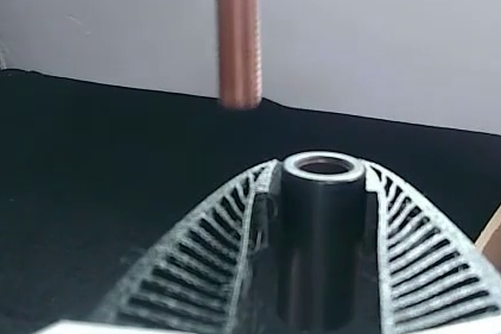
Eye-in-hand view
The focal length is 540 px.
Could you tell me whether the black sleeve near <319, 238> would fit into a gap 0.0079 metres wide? no
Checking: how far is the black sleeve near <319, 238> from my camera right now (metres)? The black sleeve near <319, 238> sits about 0.120 metres away.
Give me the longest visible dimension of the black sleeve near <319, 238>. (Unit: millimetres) I'd guess 40 millimetres.
